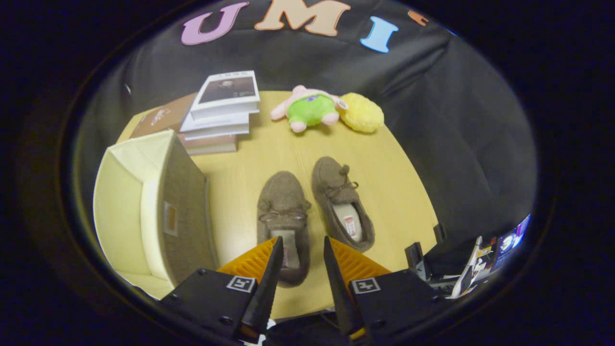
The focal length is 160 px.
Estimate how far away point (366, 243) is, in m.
0.233
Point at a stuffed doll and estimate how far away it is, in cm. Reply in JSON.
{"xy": [308, 108], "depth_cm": 38.2}
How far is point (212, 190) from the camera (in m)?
0.284
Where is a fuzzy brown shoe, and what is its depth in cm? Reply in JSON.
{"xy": [349, 222], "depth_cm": 26.4}
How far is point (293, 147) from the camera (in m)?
0.412
